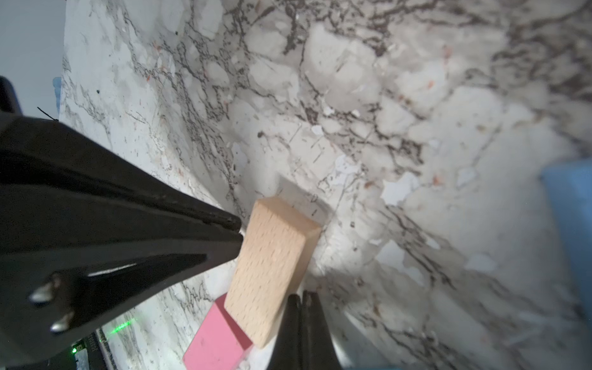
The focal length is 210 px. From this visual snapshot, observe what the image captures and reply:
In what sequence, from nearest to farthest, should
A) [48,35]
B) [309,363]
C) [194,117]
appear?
[309,363] → [194,117] → [48,35]

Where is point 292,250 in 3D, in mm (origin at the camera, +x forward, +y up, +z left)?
(85, -24, 1)

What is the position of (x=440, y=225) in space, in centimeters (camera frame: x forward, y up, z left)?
(7.0, -1.2, -4.8)

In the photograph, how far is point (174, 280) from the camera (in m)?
0.100

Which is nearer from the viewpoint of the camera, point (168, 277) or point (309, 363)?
point (309, 363)

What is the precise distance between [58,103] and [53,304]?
46.2 cm

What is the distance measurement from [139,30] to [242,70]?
5.02 inches

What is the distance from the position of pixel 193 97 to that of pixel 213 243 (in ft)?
0.310

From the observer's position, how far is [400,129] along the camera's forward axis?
0.247 feet

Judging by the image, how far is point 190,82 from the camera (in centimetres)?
13.9

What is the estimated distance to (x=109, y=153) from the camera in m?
0.080

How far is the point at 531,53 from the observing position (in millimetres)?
57

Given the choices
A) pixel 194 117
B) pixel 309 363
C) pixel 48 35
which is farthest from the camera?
pixel 48 35

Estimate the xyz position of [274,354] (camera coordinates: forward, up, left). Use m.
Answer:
(0.064, -0.048, 0.006)

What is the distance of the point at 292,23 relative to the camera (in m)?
0.096

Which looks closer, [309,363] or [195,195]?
[309,363]

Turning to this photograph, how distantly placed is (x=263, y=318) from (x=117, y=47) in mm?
247

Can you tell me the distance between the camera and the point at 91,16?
0.739 ft

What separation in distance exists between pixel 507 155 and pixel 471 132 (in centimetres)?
1.1

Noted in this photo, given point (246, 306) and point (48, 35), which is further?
point (48, 35)

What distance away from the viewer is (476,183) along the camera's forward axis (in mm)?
65

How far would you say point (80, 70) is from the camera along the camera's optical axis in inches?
10.03

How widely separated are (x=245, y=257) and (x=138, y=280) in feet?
0.154
